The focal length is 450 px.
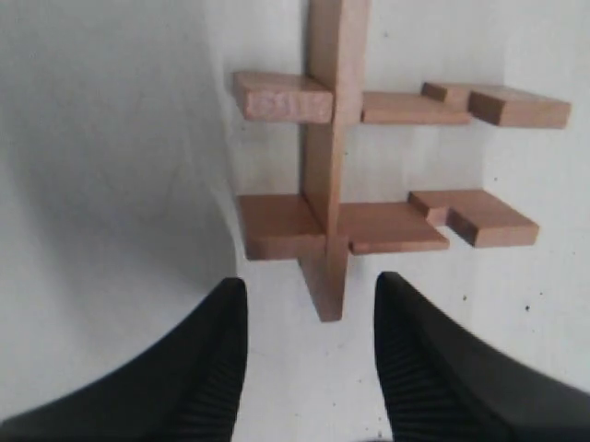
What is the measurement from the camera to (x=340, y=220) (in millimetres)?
120

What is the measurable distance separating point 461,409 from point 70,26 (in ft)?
0.336

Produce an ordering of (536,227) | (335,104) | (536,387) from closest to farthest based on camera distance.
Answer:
(536,387), (335,104), (536,227)

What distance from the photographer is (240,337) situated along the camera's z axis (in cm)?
10.5

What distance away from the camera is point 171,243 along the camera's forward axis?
0.402 ft

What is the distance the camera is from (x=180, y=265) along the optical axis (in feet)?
0.413

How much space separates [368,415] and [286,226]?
97 mm

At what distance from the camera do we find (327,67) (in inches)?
3.90

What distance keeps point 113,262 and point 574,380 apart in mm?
185

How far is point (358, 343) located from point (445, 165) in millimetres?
65

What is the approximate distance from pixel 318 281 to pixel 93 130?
0.066 meters

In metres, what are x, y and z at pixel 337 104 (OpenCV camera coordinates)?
(0.009, -0.021, 0.096)

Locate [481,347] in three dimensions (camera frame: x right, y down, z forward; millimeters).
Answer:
(33, 25, 79)

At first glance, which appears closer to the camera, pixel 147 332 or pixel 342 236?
pixel 342 236

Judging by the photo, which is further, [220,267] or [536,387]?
[220,267]

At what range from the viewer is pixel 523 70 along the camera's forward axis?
0.126m

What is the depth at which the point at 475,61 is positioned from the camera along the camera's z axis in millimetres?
122

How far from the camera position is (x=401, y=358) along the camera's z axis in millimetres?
94

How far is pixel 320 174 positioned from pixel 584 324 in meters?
0.134

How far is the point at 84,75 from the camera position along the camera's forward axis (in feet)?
0.334

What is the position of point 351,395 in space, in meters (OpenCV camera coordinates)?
(0.020, 0.068, 0.161)

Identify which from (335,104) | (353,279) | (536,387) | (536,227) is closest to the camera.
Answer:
(536,387)
